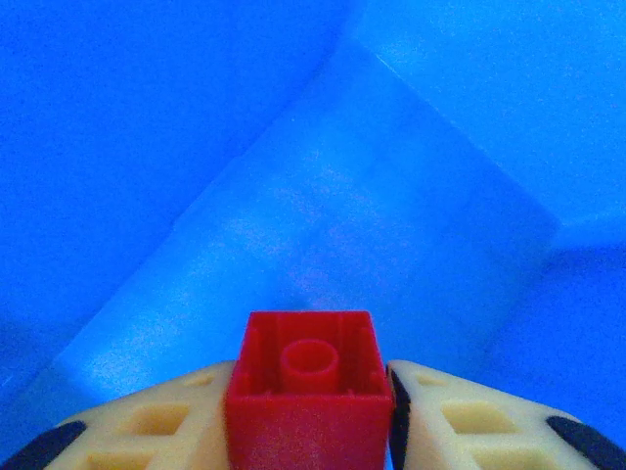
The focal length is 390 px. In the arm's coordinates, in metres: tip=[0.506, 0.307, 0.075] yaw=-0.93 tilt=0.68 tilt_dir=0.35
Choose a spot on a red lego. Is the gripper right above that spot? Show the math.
Red lego: pixel (309, 401)
Going straight down, the gripper lands at: (314, 381)
Gap right in the image: about -0.006 m
Gap up in the image: about 0.001 m
Image right, in the arm's axes = (cos(yaw), sin(yaw)) = (cos(-0.93), sin(-0.93)) = (0.598, -0.802)
Image up, in the arm's axes = (-sin(yaw), cos(yaw)) = (0.802, 0.598)
Move = gap right * image right + gap up * image up = -0.006 * (0.598, -0.802) + 0.001 * (0.802, 0.598) = (-0.003, 0.005) m
New position = tip + move = (0.506, 0.307) + (-0.003, 0.005) = (0.503, 0.312) m
Distance to move = sqrt((-0.003)^2 + 0.005^2) = 0.006 m
Lined up (within 0.02 m)? 0.006 < 0.02, so yes
